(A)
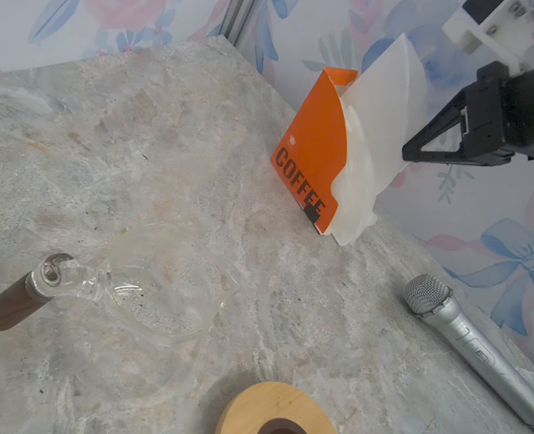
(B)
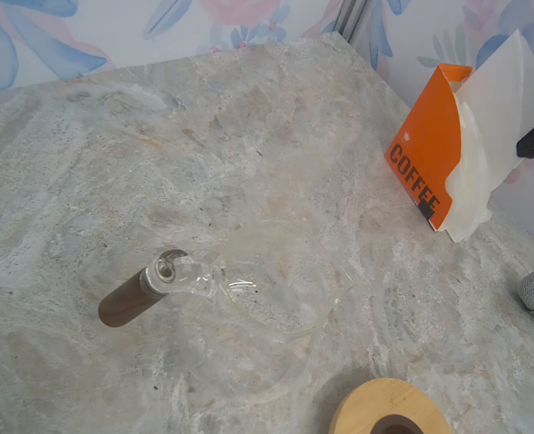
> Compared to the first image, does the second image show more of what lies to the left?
yes
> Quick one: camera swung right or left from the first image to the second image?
left
